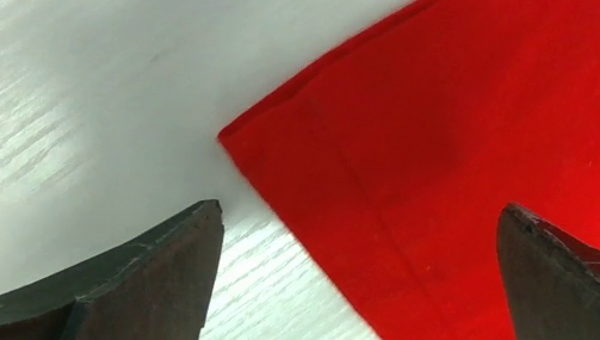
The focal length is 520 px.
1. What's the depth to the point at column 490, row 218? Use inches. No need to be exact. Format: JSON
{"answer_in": 7}
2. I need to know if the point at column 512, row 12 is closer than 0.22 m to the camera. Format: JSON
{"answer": true}
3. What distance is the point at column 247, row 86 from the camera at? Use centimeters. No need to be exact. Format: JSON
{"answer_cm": 14}
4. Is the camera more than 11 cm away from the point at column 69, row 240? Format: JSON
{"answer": true}
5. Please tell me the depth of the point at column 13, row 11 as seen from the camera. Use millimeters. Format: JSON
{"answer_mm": 126}
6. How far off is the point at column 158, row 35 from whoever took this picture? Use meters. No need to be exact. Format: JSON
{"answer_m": 0.13}
